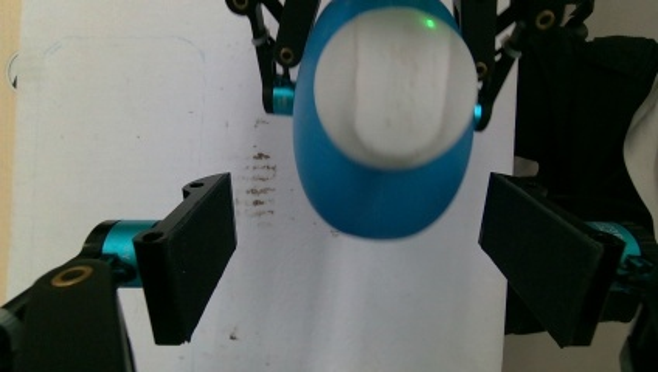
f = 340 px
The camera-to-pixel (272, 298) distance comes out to 328 mm.
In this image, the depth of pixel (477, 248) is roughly 315 mm.
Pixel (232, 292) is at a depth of 331 mm.
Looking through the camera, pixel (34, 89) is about 349 mm away.
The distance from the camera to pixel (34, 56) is 349 mm.
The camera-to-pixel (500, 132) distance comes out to 314 mm.
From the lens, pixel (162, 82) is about 338 mm away.
